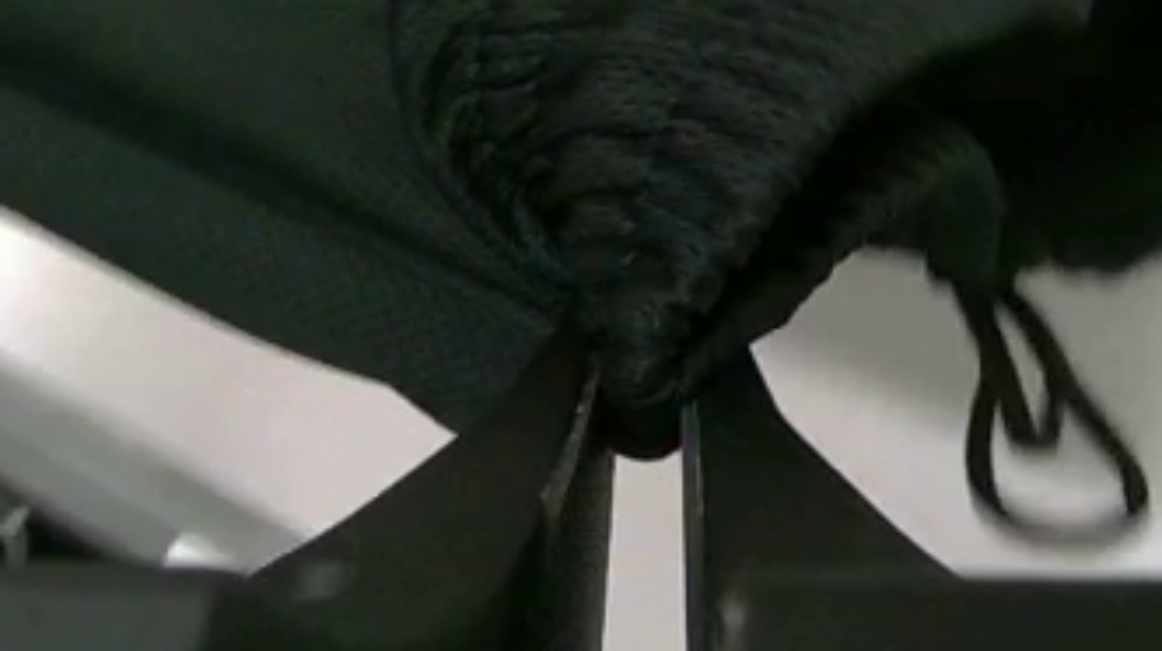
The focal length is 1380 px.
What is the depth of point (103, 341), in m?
0.686
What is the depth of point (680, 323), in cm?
12.8
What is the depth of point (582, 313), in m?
0.131
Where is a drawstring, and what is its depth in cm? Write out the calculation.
Position in the image: (1037, 428)
Edges: (1049, 324), (1061, 541)
Span in pixels = sqrt((1061 - 1049)^2 + (541 - 324)^2) = 217 px
Physical span: about 7.6 cm
Depth = focal length * physical span / span in pixels = 1380 * 7.6 / 217 = 48.3 cm
